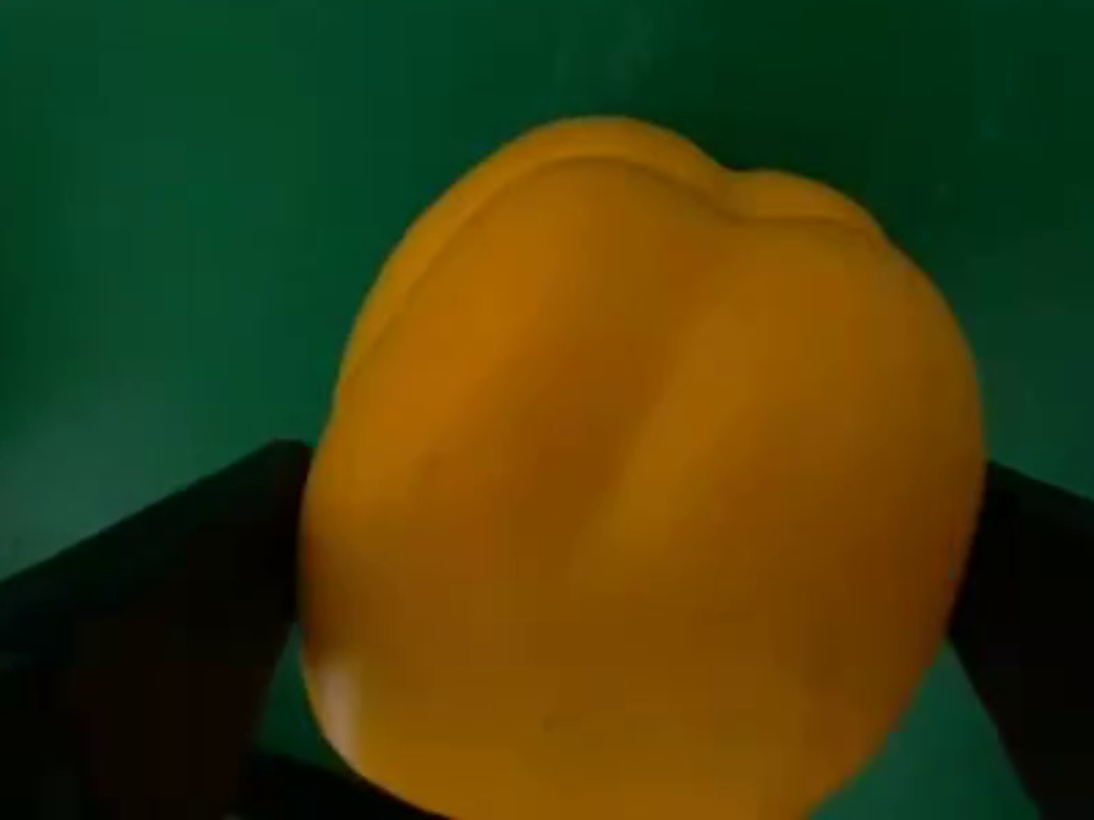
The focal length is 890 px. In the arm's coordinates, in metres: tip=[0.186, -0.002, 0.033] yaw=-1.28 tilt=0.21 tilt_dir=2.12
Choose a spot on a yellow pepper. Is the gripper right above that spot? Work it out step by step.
Yellow pepper: pixel (642, 492)
Going straight down, the gripper lands at: (625, 489)
Error right in the picture ≈ 0.004 m
Error up in the picture ≈ 0.014 m
Picture right, in the arm's axes = (cos(yaw), sin(yaw)) = (cos(-1.28), sin(-1.28)) = (0.287, -0.958)
Picture up, in the arm's axes = (-sin(yaw), cos(yaw)) = (0.958, 0.287)
Move = error right × picture right + error up × picture up = 0.004 × (0.287, -0.958) + 0.014 × (0.958, 0.287) = (0.015, 0.000) m
New position = tip + move = (0.186, -0.002) + (0.015, 0.000) = (0.201, -0.002) m
Distance to move = √(0.015² + 0.000²) = 0.015 m
Lined up (within 0.02 m)? 0.015 < 0.02, so yes
